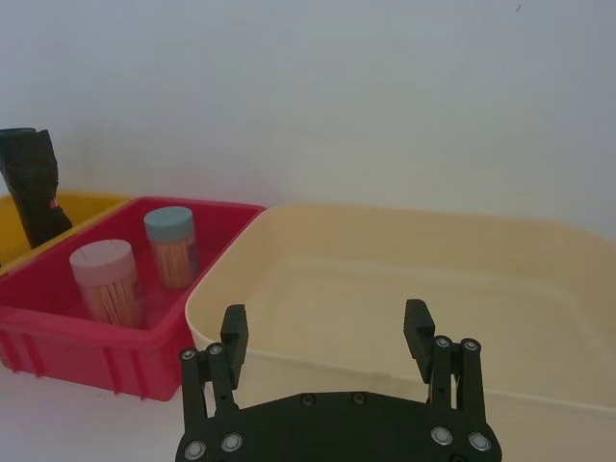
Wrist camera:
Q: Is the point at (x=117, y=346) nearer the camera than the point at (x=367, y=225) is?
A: yes
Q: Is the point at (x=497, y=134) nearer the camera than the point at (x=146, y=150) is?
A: yes
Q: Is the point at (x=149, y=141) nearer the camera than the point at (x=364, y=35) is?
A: no
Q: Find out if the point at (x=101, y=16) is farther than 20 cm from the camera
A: yes
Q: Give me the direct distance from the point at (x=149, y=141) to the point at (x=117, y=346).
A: 30 cm
